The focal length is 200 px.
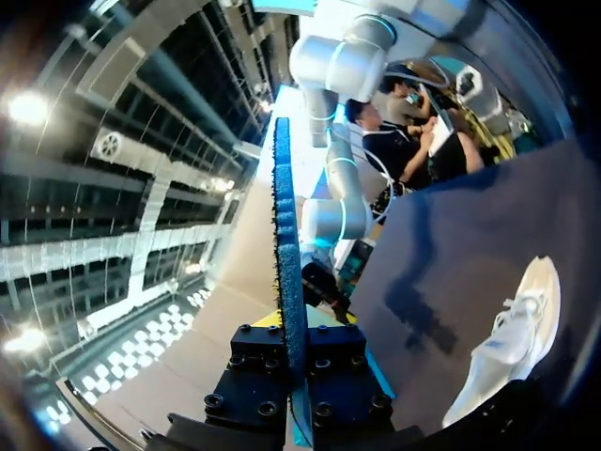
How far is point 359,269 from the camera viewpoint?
1804mm

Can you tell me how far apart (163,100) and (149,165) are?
1.554 metres

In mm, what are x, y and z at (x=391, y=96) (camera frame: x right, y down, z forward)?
(913, -1320, 1472)

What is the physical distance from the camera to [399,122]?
1.496m

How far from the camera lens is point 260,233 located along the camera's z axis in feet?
8.041

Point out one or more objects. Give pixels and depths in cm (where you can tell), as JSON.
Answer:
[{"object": "dark table", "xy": [461, 244], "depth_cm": 38.7}, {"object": "blue-edged insole", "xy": [286, 234]}, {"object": "white shoe", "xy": [511, 339]}]

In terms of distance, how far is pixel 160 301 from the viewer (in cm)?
523.0

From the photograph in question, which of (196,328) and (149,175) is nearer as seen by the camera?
(196,328)

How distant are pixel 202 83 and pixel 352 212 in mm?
5317

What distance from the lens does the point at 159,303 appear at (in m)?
5.225

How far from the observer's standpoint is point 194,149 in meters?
4.703

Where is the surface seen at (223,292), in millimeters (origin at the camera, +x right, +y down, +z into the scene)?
(-1084, 897, 2616)

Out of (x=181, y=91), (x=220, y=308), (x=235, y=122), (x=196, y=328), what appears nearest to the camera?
(x=196, y=328)

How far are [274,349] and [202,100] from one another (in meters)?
5.355

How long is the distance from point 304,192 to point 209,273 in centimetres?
632.4

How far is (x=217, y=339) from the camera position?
2088 millimetres

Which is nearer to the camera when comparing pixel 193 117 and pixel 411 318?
pixel 411 318

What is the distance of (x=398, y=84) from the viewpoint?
129.8cm
